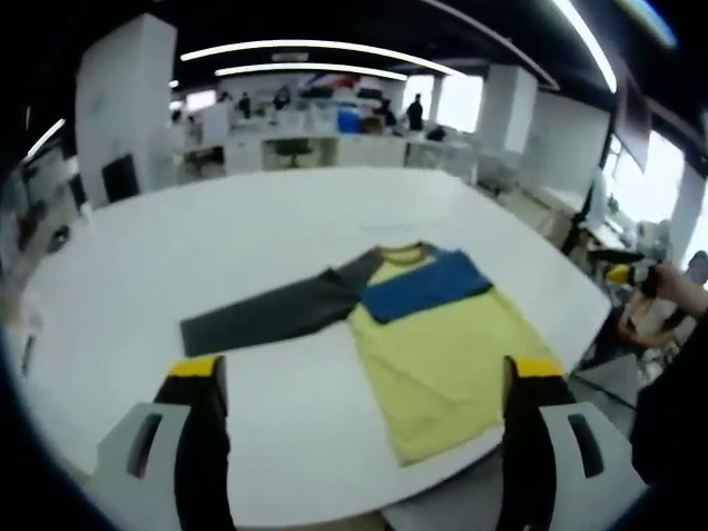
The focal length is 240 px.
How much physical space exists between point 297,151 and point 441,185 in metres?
2.604

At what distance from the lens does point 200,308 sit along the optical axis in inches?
14.80

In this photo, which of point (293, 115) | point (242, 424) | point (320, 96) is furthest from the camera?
point (320, 96)

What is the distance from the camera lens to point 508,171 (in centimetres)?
283.8

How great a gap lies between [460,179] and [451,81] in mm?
4805

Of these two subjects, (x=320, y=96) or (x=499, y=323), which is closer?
(x=499, y=323)

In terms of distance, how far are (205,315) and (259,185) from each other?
66.1cm

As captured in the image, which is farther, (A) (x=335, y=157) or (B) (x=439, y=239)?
(A) (x=335, y=157)

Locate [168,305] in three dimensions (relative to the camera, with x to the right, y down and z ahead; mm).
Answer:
(-375, 83, 365)

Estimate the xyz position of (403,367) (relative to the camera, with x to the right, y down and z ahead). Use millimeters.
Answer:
(73, 154, 328)

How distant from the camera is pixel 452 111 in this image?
191.35 inches

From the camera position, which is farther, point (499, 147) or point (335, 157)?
point (499, 147)

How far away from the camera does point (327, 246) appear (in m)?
0.569

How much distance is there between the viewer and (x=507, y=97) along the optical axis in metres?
2.797

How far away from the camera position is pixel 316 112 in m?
2.080

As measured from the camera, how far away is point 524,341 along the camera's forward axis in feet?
1.203

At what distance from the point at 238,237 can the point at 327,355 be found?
40.4cm

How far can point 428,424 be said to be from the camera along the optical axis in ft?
0.845

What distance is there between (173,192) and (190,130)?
1.619 meters

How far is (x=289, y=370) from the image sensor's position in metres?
0.316

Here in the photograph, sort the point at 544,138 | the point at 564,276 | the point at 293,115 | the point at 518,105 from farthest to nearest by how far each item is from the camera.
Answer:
the point at 544,138, the point at 518,105, the point at 293,115, the point at 564,276

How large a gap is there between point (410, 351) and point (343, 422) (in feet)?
0.507

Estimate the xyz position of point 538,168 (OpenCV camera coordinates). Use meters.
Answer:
(3.932, -2.062, 3.612)
